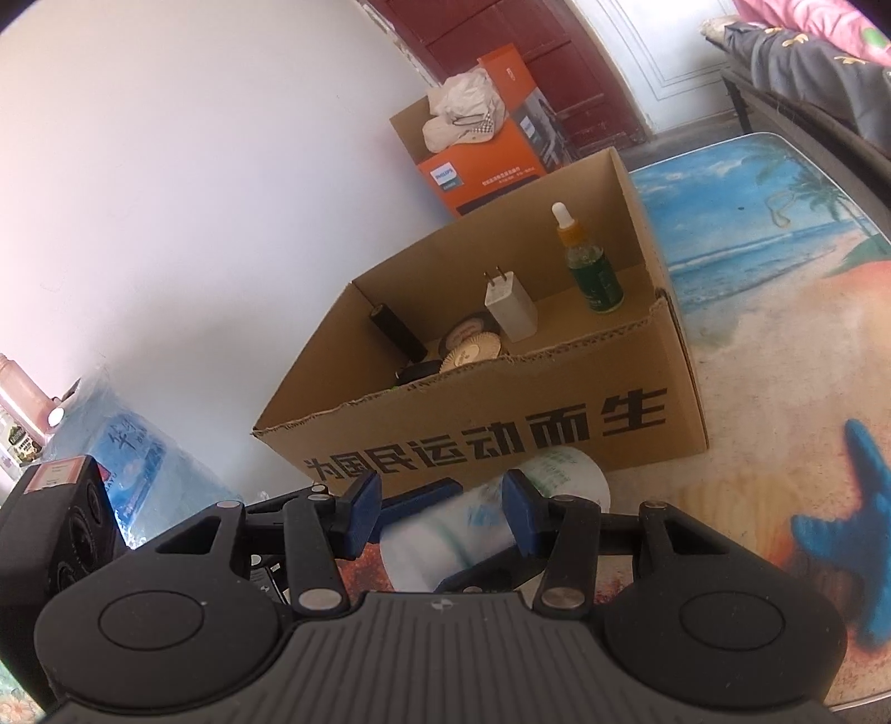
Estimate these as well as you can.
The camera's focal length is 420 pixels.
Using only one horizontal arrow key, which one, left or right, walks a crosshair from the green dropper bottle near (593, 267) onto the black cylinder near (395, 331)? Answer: Left
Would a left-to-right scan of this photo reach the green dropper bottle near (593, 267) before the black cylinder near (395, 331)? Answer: No
